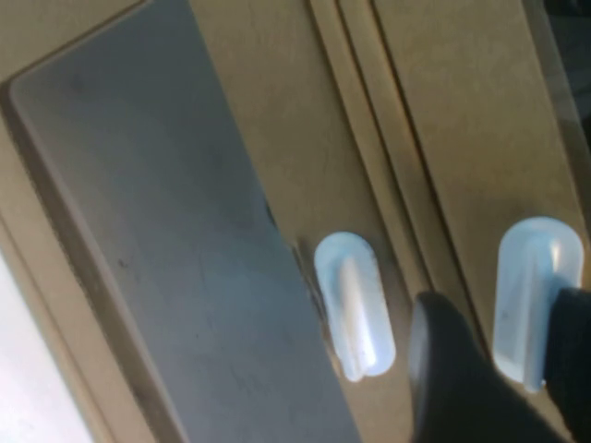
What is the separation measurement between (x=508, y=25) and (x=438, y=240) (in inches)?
1.89

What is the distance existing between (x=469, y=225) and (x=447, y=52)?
3.8cm

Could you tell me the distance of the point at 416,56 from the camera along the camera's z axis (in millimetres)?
118

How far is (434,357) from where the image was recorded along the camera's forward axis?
86 millimetres

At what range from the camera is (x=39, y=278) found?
19.2 centimetres

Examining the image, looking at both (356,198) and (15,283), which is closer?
(356,198)

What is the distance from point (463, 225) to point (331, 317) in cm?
4.2

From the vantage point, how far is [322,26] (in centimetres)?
12.2

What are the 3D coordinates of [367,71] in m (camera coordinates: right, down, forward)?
(0.017, -0.034, 0.123)

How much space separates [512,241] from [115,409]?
14.9cm

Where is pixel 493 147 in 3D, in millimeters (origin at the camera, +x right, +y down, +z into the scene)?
(43, -17, 118)

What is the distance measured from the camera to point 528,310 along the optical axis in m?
0.118

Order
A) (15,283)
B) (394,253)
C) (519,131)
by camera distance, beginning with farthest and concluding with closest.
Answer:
(15,283) > (394,253) > (519,131)

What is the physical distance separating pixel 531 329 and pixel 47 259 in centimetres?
14.8

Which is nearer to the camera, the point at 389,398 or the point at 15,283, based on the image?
the point at 389,398

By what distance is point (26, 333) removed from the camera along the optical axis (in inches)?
7.91

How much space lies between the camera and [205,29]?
5.24 inches

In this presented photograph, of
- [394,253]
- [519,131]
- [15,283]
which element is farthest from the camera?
[15,283]

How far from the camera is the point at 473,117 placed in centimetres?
11.8

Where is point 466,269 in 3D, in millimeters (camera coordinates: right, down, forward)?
(41, 10, 129)

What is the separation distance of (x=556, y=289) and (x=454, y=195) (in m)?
0.028

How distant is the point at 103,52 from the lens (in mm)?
151
